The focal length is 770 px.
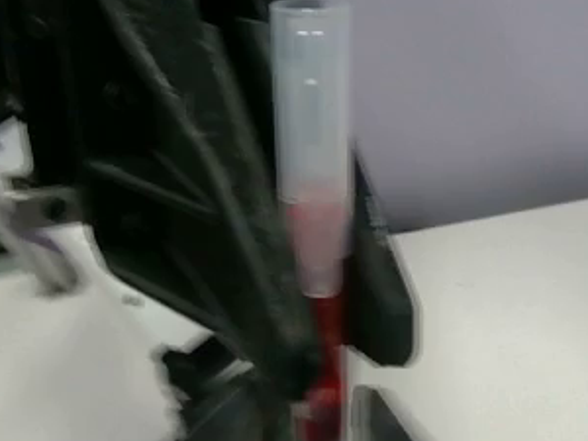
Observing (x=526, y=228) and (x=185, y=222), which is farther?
(x=526, y=228)

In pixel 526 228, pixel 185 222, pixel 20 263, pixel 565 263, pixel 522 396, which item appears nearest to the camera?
pixel 185 222

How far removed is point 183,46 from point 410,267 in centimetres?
57.7

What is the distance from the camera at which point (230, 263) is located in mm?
139

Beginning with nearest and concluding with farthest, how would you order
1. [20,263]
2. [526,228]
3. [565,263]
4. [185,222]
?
[185,222] → [565,263] → [526,228] → [20,263]

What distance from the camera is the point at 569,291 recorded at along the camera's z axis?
0.621m

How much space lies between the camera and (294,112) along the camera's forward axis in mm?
121

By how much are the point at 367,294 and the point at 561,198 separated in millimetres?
686

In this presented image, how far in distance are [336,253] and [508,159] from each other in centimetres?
64.8

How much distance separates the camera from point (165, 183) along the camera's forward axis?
162 mm

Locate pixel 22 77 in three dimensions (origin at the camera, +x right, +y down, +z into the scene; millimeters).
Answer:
(-60, -31, 177)

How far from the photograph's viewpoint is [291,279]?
0.414 ft

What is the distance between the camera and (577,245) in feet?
2.157

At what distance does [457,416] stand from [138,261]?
0.435 metres

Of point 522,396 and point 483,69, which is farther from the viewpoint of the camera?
point 483,69

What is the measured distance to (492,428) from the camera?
0.540 metres

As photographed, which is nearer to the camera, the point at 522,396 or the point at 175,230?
the point at 175,230

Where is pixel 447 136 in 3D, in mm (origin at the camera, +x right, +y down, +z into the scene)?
(145, -77, 727)

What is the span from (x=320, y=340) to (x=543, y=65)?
24.22 inches

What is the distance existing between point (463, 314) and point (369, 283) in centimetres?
53.0

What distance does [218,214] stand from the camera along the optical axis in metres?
0.138

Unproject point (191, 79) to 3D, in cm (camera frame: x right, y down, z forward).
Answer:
(-1.8, -2.4, 13.9)

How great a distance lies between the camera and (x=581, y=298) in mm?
611
